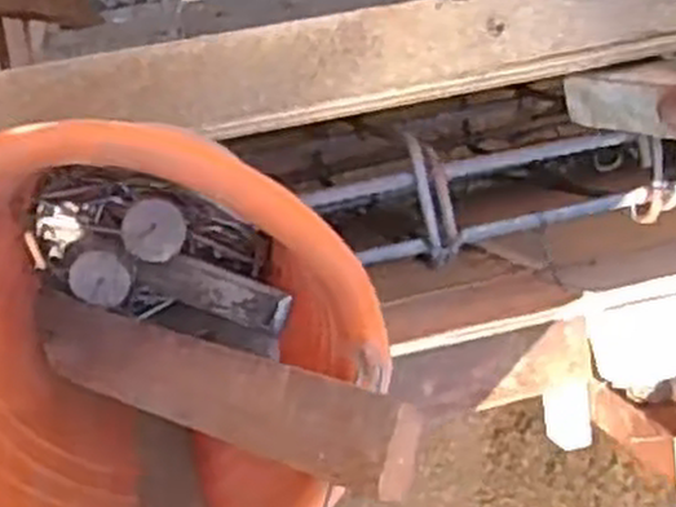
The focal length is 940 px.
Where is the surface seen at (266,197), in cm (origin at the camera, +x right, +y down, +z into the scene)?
(-3.3, -2.7, 43.5)

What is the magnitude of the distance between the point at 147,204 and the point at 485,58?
9.63 inches

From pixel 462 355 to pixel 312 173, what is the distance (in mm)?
394

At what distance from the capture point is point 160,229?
539 millimetres

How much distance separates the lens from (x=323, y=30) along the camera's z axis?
0.597 meters

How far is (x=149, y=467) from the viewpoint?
1.767 feet

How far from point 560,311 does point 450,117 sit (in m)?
0.407

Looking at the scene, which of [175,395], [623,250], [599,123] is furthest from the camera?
[623,250]

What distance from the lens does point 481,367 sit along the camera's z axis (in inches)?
25.49

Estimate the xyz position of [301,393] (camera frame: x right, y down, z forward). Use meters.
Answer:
(-0.017, 0.063, 0.446)

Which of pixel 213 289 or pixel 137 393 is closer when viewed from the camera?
pixel 137 393

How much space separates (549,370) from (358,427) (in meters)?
0.266

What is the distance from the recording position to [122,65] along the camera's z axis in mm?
573

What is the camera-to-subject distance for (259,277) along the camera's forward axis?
58.0 centimetres

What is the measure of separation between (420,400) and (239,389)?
20.8 centimetres

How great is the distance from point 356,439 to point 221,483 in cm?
16.2

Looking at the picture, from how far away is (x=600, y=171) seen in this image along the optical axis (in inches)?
46.61

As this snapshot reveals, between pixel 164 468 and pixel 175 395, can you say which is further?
pixel 164 468

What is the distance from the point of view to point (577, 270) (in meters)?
0.748

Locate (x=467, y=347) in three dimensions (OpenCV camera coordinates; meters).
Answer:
(0.085, 0.060, 0.641)

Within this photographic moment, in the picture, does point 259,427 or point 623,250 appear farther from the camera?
point 623,250

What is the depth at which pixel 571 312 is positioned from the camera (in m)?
0.649

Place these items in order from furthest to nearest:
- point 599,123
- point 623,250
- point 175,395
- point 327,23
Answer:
point 623,250 > point 599,123 > point 327,23 > point 175,395
